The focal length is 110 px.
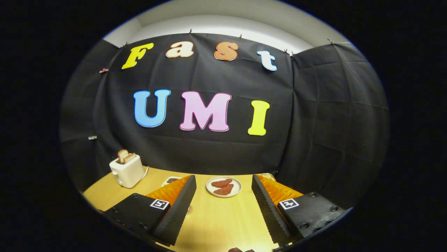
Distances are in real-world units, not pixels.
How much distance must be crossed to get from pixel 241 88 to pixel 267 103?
24.9 centimetres

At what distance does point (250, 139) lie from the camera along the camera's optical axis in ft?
2.776

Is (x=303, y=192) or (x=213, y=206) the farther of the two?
(x=303, y=192)

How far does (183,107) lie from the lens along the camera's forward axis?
0.733 meters

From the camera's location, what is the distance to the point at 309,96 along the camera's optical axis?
71.9cm

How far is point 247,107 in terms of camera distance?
2.667 ft

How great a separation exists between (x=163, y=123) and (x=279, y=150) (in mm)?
958

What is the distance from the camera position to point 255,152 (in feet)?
2.853

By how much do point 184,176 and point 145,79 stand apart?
870mm

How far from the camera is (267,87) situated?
823mm

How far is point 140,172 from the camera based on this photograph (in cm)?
50.5

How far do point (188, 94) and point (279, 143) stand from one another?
0.841 meters

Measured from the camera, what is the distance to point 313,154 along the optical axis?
0.652m

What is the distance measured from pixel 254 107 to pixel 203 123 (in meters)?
0.393

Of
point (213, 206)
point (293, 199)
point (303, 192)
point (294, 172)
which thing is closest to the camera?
point (293, 199)

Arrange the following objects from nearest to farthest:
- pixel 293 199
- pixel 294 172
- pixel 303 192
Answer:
pixel 293 199, pixel 303 192, pixel 294 172

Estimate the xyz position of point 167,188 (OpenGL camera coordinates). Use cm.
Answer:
(-6.4, -7.3, -9.9)

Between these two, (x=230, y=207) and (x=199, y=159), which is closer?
(x=230, y=207)

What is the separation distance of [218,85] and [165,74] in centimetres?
42.9

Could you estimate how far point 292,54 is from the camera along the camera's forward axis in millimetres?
821

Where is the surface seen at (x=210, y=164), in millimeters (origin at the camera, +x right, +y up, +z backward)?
(-116, -287, -816)

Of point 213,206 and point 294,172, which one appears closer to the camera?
point 213,206

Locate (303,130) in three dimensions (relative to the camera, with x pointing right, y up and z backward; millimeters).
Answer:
(623, 0, -772)
